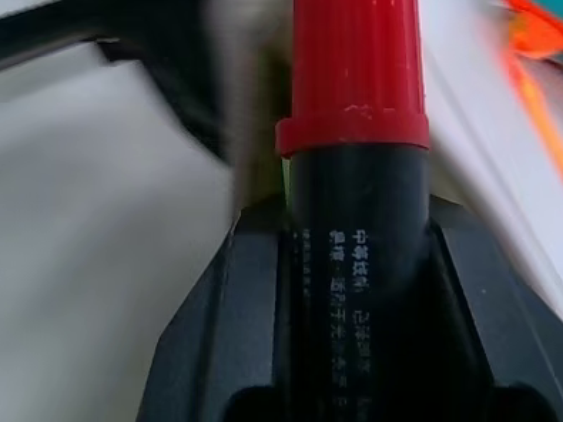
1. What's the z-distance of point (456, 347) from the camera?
2.4 inches
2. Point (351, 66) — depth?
3.1 inches
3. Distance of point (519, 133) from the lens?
15.8 inches
